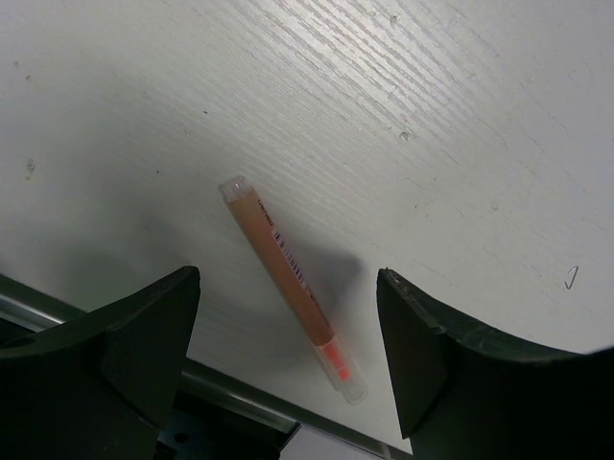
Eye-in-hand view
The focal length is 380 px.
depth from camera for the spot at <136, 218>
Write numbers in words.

Six inches.

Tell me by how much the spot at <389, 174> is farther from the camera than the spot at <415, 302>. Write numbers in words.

Two inches.

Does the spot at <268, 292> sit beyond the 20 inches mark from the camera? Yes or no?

No.

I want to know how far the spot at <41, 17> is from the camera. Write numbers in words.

Five inches.

